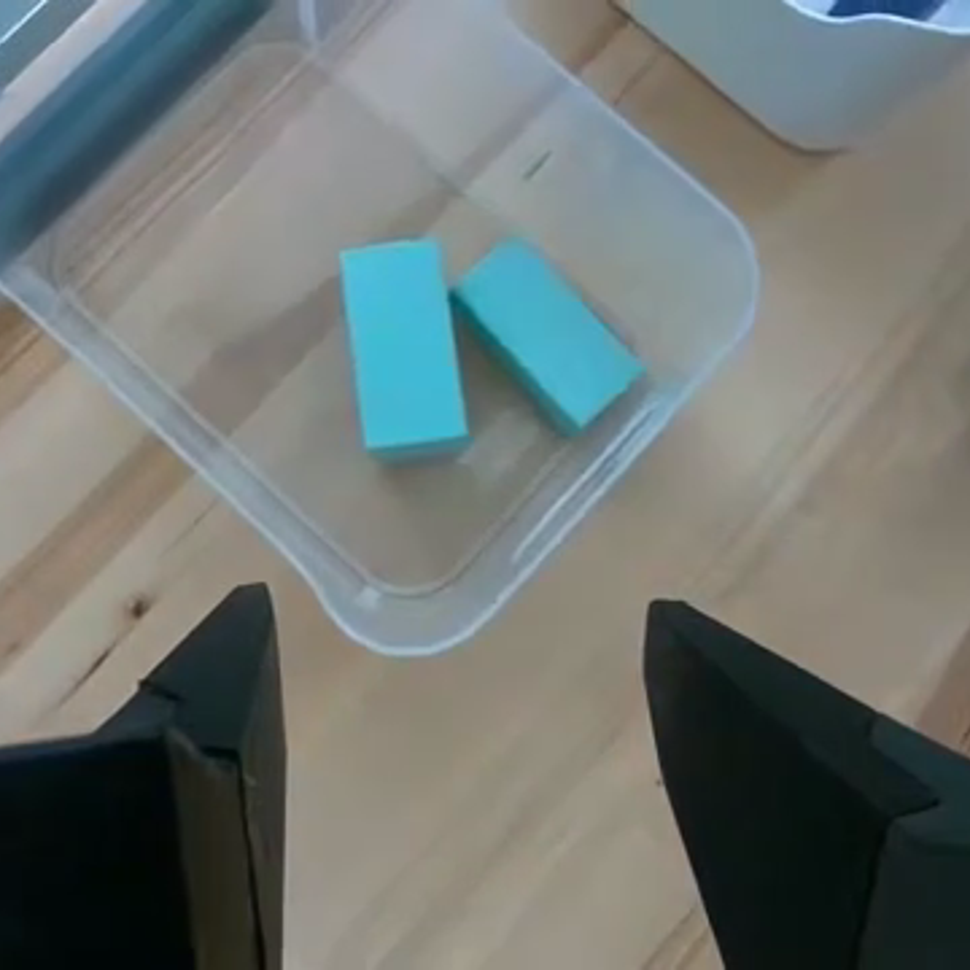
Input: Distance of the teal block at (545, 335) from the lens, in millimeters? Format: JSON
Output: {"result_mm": 275}
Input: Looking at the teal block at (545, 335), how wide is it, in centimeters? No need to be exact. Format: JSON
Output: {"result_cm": 3}
